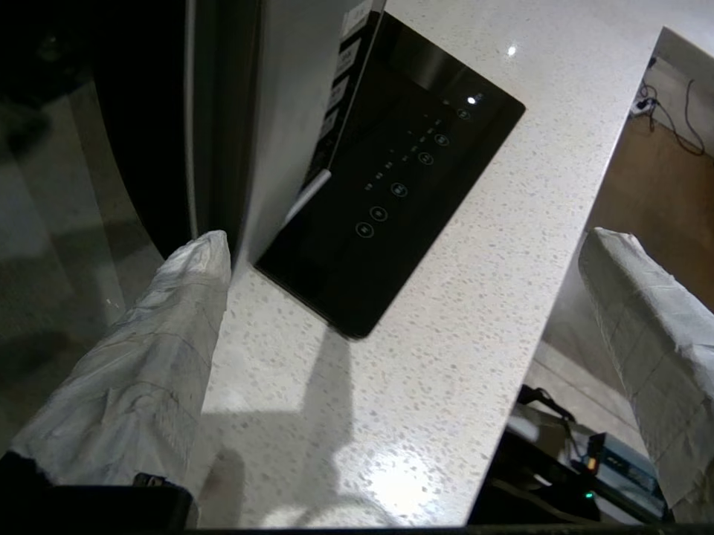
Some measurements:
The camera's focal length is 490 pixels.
Input: Measure how far the point at (706, 226) and the point at (375, 386) are from each other.
A: 137.4 in
B: 270.1 in
C: 531.3 in
D: 69.8 in
Output: D
Input: Tell me how much more distant the point at (498, 227) is than the point at (375, 386).
A: 6.8 in
B: 2.2 in
C: 3.9 in
Output: C
Input: Of the two, the point at (370, 363) and the point at (706, 226), which one is farther back?
A: the point at (706, 226)
B: the point at (370, 363)
Output: A
